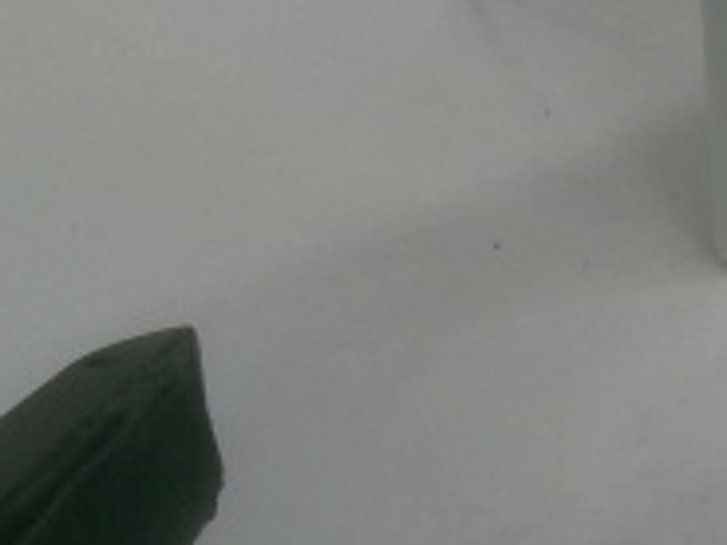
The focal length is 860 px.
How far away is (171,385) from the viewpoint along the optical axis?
0.091 meters

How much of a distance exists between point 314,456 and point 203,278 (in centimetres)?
5.4

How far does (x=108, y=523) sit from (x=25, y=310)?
12.5 cm

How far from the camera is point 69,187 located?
0.727ft

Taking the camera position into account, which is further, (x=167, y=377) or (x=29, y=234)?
(x=29, y=234)

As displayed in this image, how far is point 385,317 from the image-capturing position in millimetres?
182

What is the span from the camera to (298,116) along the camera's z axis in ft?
0.778

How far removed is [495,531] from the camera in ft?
0.475

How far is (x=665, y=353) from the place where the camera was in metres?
0.168

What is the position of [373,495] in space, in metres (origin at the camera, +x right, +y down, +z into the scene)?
(0.002, 0.040, 0.152)

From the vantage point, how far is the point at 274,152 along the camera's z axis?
22.6 centimetres

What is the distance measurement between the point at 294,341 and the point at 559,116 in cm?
10.0

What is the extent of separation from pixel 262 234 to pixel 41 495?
0.445 ft

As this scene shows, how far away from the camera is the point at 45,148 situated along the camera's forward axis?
0.234 m

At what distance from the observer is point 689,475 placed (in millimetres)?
148

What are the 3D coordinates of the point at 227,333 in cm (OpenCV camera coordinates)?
(-2.7, 1.3, 18.3)

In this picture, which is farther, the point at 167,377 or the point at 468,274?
the point at 468,274

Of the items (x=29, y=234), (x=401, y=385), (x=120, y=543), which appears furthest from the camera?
(x=29, y=234)

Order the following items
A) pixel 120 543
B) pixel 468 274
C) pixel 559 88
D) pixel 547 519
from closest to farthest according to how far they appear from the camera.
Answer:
1. pixel 120 543
2. pixel 547 519
3. pixel 468 274
4. pixel 559 88

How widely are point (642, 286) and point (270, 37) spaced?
142mm

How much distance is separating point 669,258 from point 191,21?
165mm

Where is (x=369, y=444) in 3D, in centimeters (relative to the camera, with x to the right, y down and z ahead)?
(0.2, 3.2, 16.0)

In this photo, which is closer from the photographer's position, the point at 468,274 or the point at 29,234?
the point at 468,274
